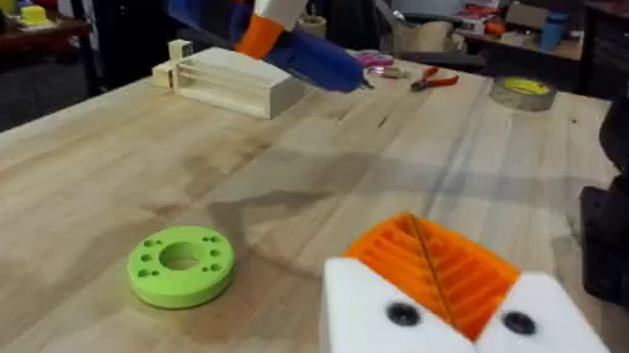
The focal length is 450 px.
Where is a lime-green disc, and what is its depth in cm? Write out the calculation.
Location: (178, 268)
Opposite edges: (128, 277), (233, 256)
Apparent span = √((233 - 128)² + (277 - 256)²) = 107 px
Real span ≈ 8.5 cm
Distance from the camera = focal length × real span / apparent span = 450 × 8.5 / 107 = 35.7 cm
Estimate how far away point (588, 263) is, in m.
0.428
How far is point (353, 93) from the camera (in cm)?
79.1
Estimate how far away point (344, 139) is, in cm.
63.9
